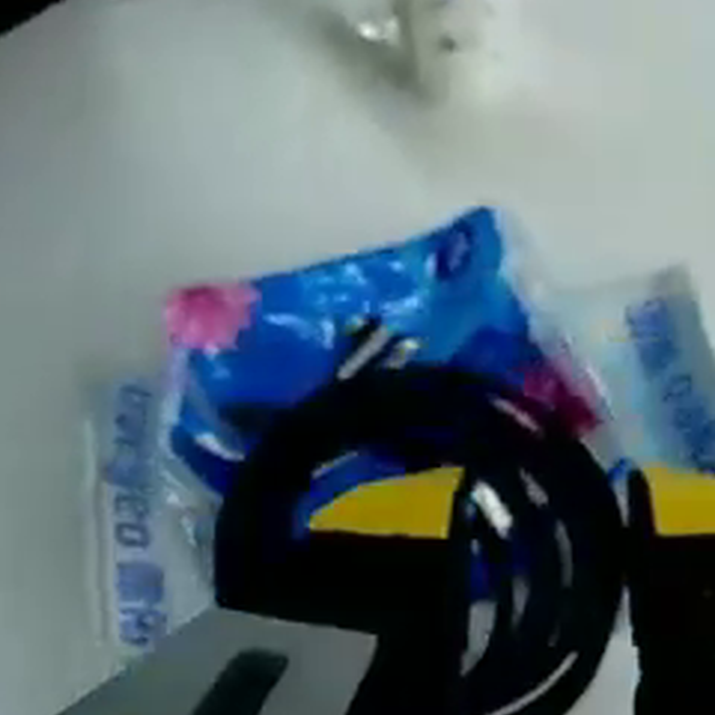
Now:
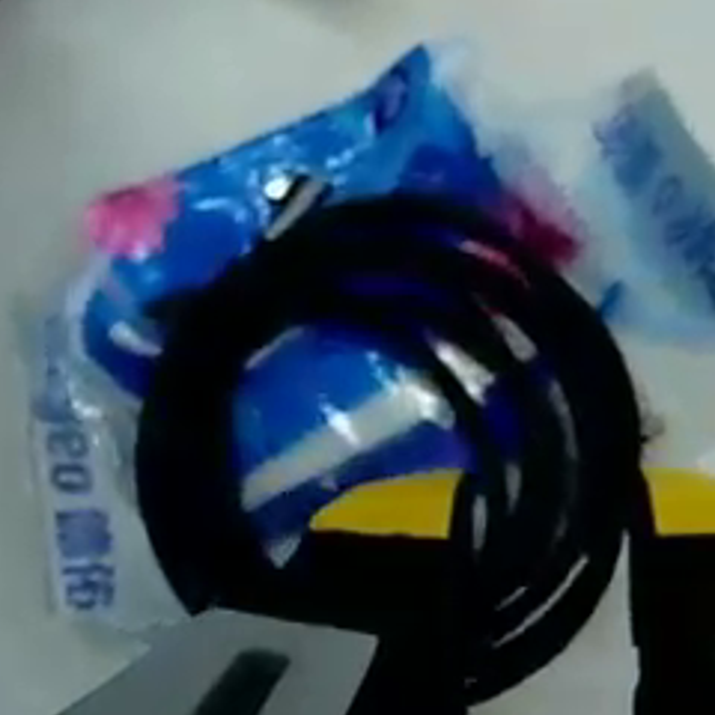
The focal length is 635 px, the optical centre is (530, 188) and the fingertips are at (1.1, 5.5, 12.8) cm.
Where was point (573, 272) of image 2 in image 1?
[591, 439]
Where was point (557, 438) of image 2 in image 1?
[557, 567]
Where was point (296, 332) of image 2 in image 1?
[355, 454]
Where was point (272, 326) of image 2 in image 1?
[337, 448]
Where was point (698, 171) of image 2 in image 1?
[707, 374]
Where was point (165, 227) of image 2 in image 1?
[238, 333]
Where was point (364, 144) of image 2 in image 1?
[425, 290]
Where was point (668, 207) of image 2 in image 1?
[678, 397]
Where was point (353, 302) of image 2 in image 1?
[406, 440]
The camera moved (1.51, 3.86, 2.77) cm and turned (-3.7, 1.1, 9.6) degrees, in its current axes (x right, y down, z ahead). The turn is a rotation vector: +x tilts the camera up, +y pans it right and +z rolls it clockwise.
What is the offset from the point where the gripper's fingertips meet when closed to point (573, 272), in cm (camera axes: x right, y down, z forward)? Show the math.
Same point in image 1: (591, 439)
Lens distortion: too large to triangulate
Depth by eye ≈ 15.3 cm
Right of the camera = (x - centre x) * depth / focal length = (573 - 530) * 15.3 / 635 = 1.0 cm
Down from the camera = (y - centre y) * depth / focal length = (272 - 188) * 15.3 / 635 = 2.0 cm
Offset = (right, down, depth) - fingertips = (1.0, 2.0, 15.3) - (1.1, 5.5, 12.8) = (-0.1, -3.5, 2.5) cm
Would closing now pinch that exact spot? no
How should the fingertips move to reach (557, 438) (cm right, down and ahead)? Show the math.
Same point in image 1: (557, 567)
Lens distortion: too large to triangulate
Depth by eye ≈ 12.0 cm
Right of the camera ≈ 0.6 cm
Down from the camera ≈ 5.0 cm
Offset = (right, down, depth) - fingertips = (0.6, 5.0, 12.0) - (1.1, 5.5, 12.8) = (-0.5, -0.5, -0.8) cm
Would closing now pinch that exact spot? yes
